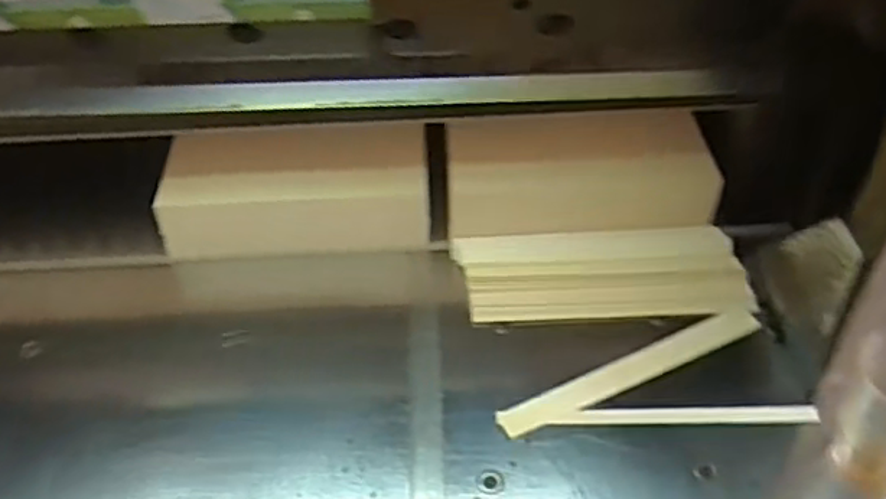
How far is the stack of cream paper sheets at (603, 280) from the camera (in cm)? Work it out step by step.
Opposite edges: (466, 286), (746, 272)
True span ≈ 22.2 cm
Span in pixels = sqrt((746 - 466)^2 + (286 - 272)^2) = 280 px
Focal length ≈ 830 px
Depth = focal length * true span / span in pixels = 830 * 22.2 / 280 = 65.8 cm
